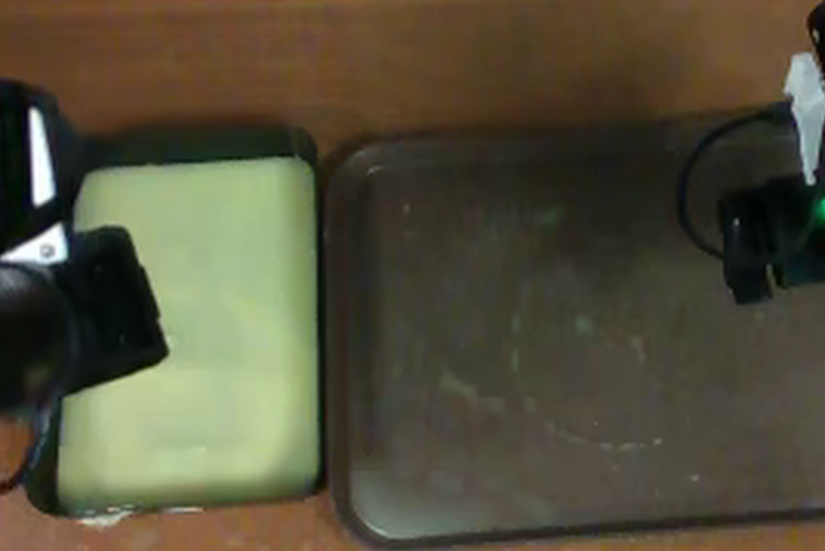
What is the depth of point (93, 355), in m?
0.614
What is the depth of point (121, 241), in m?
0.614
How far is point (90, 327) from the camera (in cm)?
60.5
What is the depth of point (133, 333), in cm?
61.4
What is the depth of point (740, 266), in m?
0.812
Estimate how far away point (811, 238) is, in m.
0.797
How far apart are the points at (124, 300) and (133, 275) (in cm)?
1.1
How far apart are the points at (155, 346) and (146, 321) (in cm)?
1.1
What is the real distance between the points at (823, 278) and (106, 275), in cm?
39.0
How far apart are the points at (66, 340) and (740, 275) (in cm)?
39.1
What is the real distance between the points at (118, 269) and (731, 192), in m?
0.360
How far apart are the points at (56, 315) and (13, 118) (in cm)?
8.5
